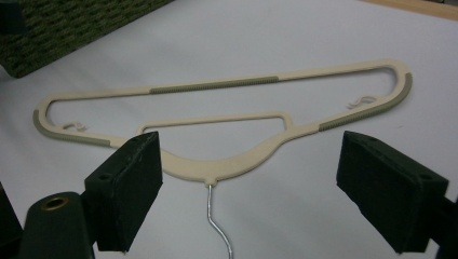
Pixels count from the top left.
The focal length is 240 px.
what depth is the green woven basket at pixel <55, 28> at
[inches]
12.7
